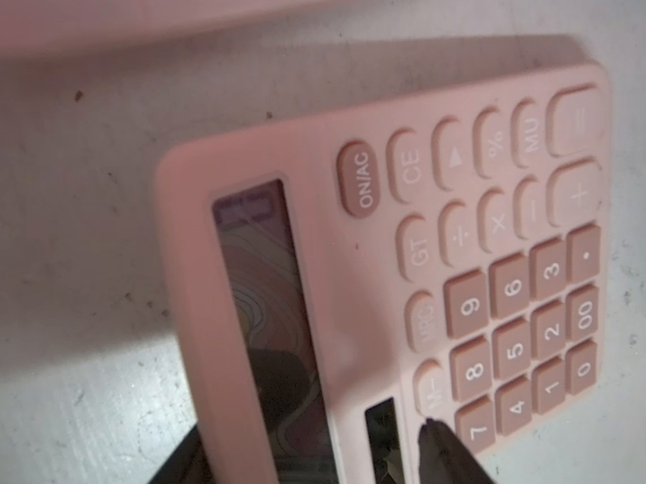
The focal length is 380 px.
1. Compute the distance from the fingertips to the pink calculator at (449, 259). No need to be exact.
0.06 m
